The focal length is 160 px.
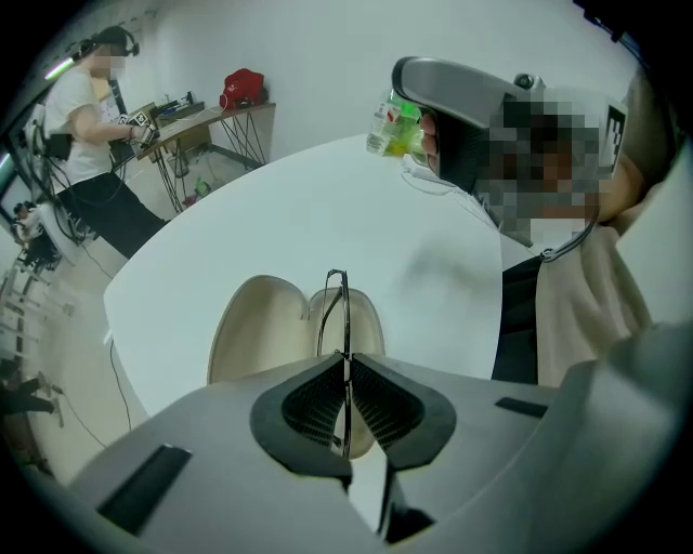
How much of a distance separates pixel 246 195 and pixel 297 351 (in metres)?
0.282

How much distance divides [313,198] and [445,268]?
269mm

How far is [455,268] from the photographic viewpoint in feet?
0.881

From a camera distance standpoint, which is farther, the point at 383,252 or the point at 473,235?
the point at 473,235

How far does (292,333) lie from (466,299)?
0.894ft

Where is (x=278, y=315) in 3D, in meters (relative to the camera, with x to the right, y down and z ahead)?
(-0.071, 0.042, 0.166)

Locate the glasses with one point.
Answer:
[338,310]

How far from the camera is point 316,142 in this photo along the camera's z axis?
98.0 cm

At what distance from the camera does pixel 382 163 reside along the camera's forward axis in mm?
412

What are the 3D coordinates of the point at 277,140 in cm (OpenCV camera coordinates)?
(-57.4, -115.6, 109.7)

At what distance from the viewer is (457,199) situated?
410mm

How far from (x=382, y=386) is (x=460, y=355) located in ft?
0.656

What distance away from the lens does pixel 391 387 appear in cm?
6.5

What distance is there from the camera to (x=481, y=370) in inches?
7.35

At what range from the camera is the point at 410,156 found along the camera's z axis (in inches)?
16.34

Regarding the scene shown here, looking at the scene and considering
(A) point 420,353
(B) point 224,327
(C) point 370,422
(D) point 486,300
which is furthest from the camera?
(D) point 486,300

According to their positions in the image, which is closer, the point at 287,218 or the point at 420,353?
the point at 420,353

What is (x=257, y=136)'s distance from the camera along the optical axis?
1.147 m
